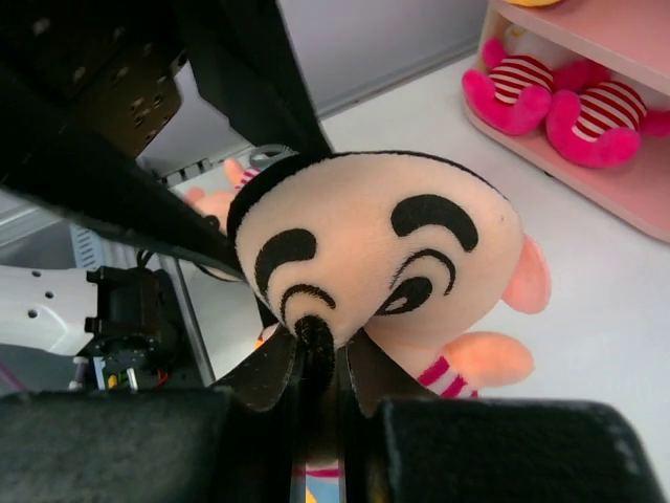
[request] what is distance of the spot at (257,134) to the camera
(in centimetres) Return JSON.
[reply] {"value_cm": 15.6}
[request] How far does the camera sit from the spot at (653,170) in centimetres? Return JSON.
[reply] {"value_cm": 49.2}
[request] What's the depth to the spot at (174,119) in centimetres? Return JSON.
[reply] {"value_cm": 60.9}
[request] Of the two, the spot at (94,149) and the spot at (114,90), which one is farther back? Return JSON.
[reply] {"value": "spot at (114,90)"}
